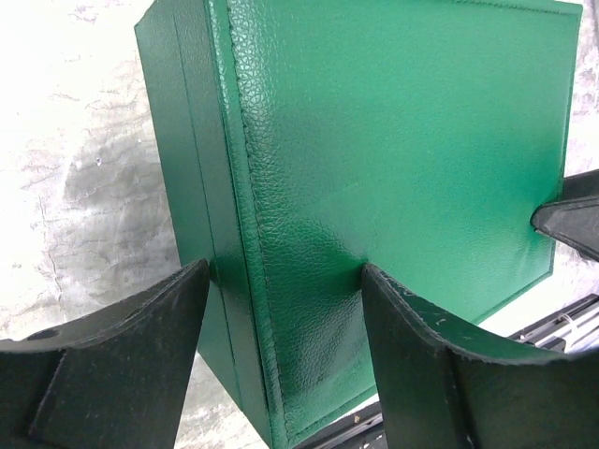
With respect to the fingers, the green textured box lid is located on the right.
The green textured box lid lies ahead of the gripper tips, along the gripper axis, by 2.1cm.
